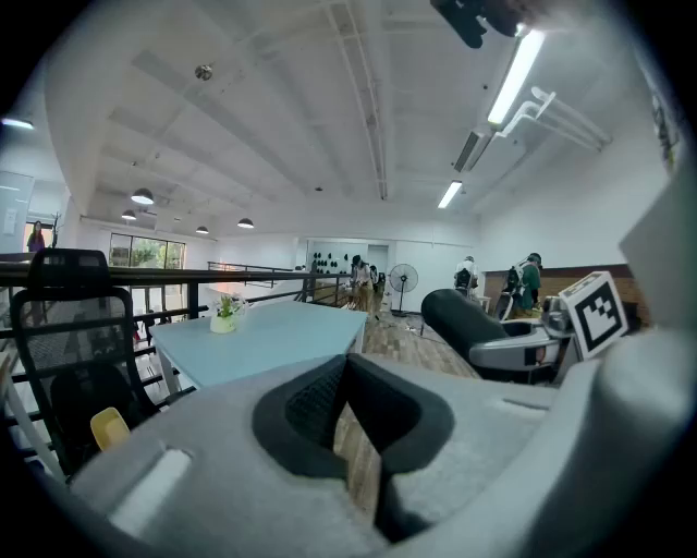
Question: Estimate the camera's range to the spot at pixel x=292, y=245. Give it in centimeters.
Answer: 523.6 cm

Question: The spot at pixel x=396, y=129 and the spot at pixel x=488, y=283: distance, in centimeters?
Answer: 434.4 cm

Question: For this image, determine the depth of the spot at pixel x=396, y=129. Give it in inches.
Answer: 82.0 in

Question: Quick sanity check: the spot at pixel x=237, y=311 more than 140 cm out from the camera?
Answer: no

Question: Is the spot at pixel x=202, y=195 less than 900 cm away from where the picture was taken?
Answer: yes

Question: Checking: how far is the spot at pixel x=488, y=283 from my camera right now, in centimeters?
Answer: 370.4 cm

